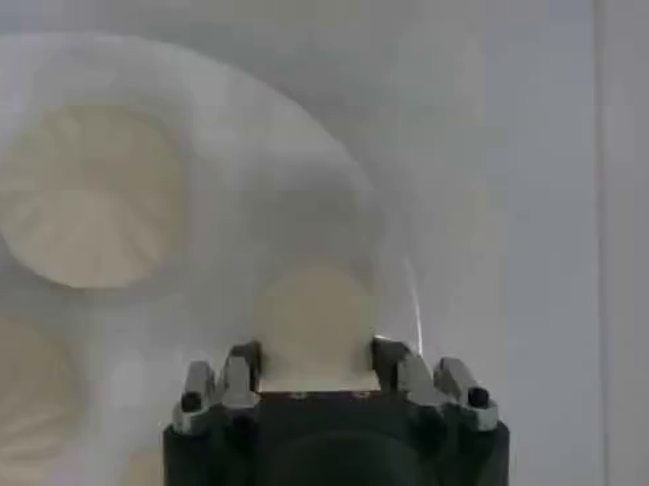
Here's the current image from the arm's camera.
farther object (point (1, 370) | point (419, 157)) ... Point (419, 157)
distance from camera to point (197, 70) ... 0.198 m
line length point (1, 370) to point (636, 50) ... 0.476 m
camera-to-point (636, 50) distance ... 0.356 m
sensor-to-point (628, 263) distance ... 0.344 m
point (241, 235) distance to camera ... 0.221 m
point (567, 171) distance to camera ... 0.328 m
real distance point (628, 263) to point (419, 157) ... 0.200 m
